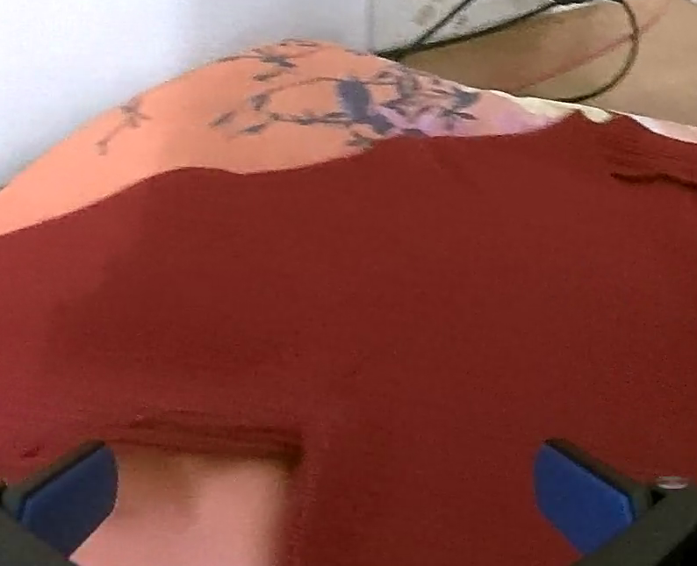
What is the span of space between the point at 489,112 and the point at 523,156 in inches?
1.53

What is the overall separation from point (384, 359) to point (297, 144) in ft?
0.46

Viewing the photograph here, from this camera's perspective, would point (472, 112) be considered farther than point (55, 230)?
Yes

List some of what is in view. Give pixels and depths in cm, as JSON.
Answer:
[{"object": "floral sheet", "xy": [229, 116], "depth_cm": 33.8}]

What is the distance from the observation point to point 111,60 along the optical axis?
0.33 meters

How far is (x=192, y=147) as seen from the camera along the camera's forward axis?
0.33m

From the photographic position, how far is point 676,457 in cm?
23.4

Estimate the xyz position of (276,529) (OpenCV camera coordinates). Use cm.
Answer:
(-2.4, 8.4, 21.1)

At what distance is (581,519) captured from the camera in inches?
4.49

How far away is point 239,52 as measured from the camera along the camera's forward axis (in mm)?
378

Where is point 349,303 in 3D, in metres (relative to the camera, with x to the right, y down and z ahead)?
(0.001, 0.008, 0.270)

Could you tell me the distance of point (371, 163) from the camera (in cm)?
33.2

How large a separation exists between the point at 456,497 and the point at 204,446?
9.0 centimetres

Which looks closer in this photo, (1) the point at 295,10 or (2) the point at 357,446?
(2) the point at 357,446

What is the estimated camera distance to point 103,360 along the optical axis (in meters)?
0.23

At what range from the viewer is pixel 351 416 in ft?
0.76

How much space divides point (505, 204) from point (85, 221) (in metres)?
0.20
